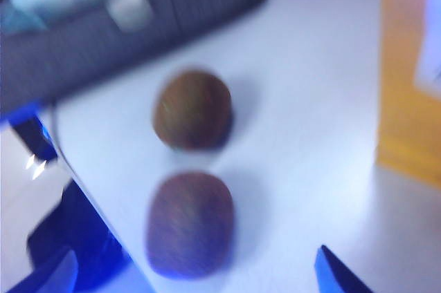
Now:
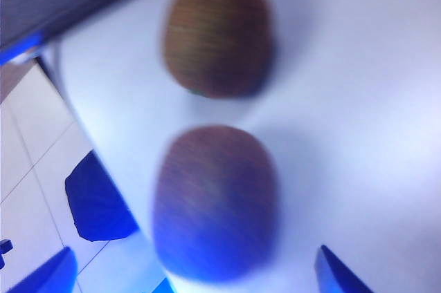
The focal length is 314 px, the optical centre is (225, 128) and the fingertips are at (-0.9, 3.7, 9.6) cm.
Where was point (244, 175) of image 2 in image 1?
[214, 205]
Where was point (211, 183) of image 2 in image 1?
[191, 210]
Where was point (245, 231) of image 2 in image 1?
[215, 242]
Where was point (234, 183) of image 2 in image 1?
[207, 210]
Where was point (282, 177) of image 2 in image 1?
[239, 207]
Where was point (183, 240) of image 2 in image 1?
[171, 250]
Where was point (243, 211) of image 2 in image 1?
[213, 229]
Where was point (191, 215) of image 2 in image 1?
[177, 232]
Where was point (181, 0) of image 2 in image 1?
[168, 90]
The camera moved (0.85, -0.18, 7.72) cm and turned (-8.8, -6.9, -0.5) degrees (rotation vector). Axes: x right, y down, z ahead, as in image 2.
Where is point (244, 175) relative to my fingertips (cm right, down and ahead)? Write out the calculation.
In image 1: (214, 205)
Lens distortion: small
With the camera's turn undone = (214, 205) rotated by (8.8, 6.9, 0.5) degrees = (251, 156)
Shift in y = 156 - 175 = -19 px
Pixels from centre = 156 - 128 = 28 px
Depth = (focal length × move down - pixels from centre × move ahead) / shift = (314 × (-0.18) - 28 × 7.72) / (-19) = (-56.52 - 216.16) / (-19) = -272.68 / (-19) = 14.4 cm
Right of the camera = (x - centre x) × depth / focal length = (244 - 225) × 14.4 / 314 = 0.9 cm
Down from the camera = (y - centre y) × depth / focal length = (175 - 128) × 14.4 / 314 = 2.2 cm
Offset = (right, down, depth) - fingertips = (0.9, 2.2, 14.4) - (-0.9, 3.7, 9.6) = (1.8, -1.5, 4.8) cm
Between the fingers? no
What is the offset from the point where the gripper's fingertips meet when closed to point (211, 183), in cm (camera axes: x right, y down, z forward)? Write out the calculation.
In image 1: (191, 210)
Lens distortion: small
With the camera's turn undone = (191, 210) rotated by (8.8, 6.9, 0.5) degrees = (229, 160)
Shift in y = 160 - 183 = -23 px
Pixels from centre = 160 - 128 = 32 px
Depth = (focal length × move down - pixels from centre × move ahead) / shift = (314 × (-0.18) - 32 × 7.72) / (-23) = (-56.52 - 247.04) / (-23) = -303.56 / (-23) = 13.2 cm
Right of the camera = (x - centre x) × depth / focal length = (211 - 225) × 13.2 / 314 = -0.6 cm
Down from the camera = (y - centre y) × depth / focal length = (183 - 128) × 13.2 / 314 = 2.3 cm
Offset = (right, down, depth) - fingertips = (-0.6, 2.3, 13.2) - (-0.9, 3.7, 9.6) = (0.3, -1.4, 3.6) cm
Between the fingers? no
